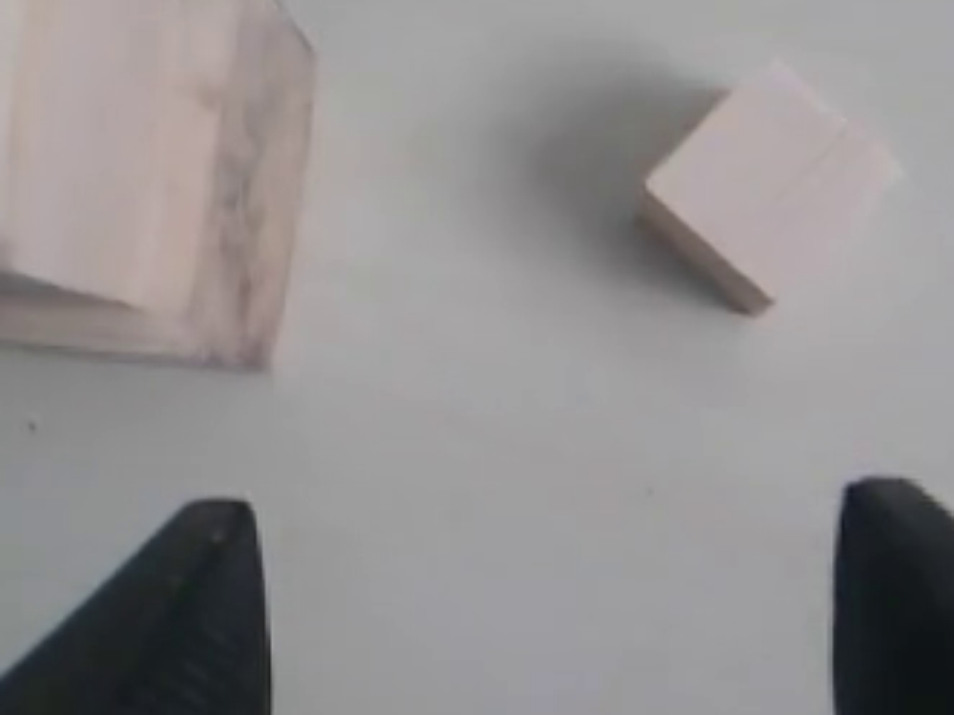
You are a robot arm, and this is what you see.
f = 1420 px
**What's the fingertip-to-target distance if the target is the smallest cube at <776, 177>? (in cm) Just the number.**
18.9

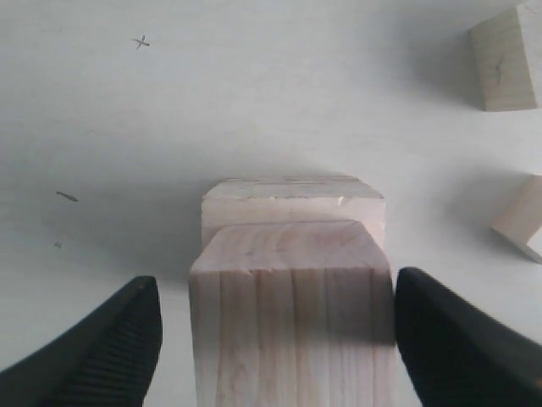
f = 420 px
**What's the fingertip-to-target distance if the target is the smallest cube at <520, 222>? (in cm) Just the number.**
17.7

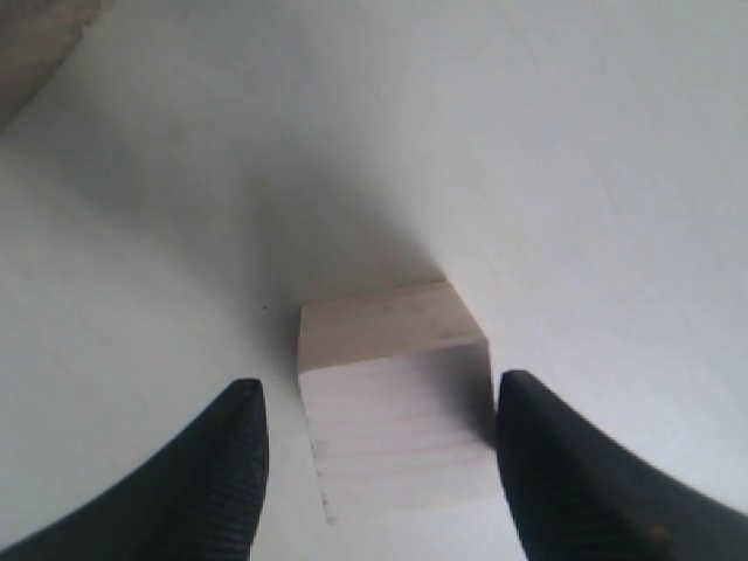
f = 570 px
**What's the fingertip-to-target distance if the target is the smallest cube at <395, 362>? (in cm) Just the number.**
1.3

